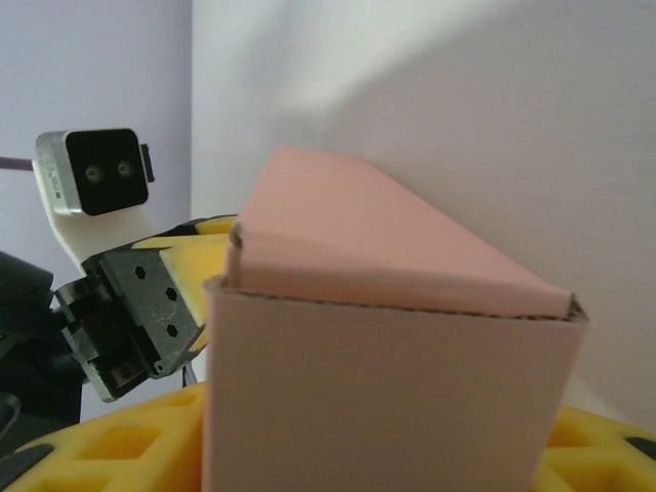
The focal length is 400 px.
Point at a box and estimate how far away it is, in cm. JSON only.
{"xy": [390, 359], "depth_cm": 4.9}
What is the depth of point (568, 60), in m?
0.10
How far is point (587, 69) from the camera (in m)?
0.10
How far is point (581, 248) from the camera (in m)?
0.10
